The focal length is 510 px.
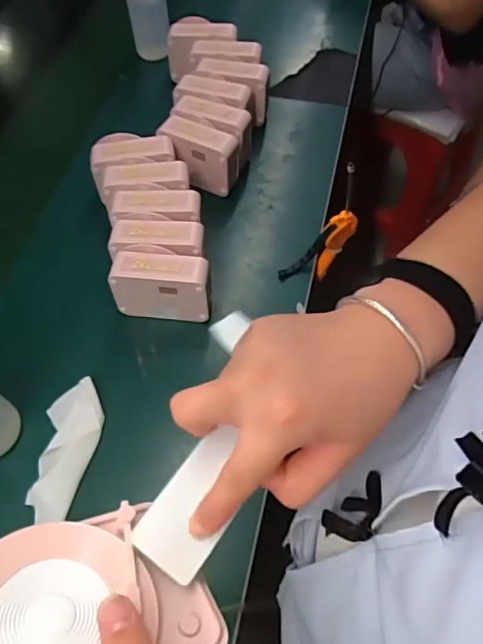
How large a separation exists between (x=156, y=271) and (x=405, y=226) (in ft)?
3.619

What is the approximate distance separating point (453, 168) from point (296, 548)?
1.341 m

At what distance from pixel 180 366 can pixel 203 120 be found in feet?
1.228

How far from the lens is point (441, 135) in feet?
3.982

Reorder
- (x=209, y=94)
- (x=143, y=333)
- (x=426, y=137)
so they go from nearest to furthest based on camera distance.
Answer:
(x=143, y=333) < (x=209, y=94) < (x=426, y=137)

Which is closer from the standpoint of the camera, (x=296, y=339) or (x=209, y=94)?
(x=296, y=339)

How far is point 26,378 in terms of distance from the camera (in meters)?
0.660

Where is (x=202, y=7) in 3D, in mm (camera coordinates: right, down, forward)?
(-96, -781, 1217)

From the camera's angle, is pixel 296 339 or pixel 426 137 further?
pixel 426 137

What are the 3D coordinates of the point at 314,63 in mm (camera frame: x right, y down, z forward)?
(140, -503, 976)

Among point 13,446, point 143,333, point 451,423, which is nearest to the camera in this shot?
point 451,423

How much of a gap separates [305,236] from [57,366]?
0.396 metres

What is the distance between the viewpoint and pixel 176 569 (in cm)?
28.2

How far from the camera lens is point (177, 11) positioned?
1.213m

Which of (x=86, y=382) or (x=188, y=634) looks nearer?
(x=188, y=634)

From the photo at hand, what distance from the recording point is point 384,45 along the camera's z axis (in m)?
1.121

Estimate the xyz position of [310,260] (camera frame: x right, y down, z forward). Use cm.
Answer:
(9.8, -9.0, 74.3)

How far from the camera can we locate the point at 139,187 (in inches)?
27.50

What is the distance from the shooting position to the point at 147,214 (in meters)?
0.676

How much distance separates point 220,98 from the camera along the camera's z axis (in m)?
0.786

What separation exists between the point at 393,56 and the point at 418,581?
1.164 metres

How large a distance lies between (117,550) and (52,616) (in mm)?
46

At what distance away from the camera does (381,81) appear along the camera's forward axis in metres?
1.166
